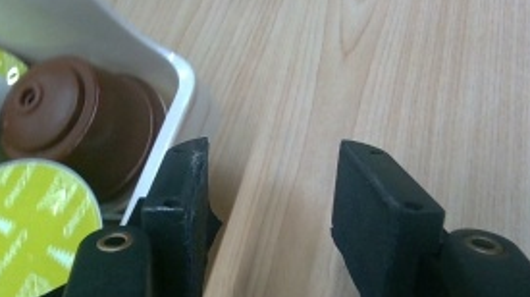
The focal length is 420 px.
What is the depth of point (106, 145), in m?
0.126
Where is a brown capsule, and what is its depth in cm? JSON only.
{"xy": [79, 120], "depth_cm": 12.2}
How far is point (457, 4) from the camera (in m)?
0.164
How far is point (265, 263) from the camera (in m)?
0.154
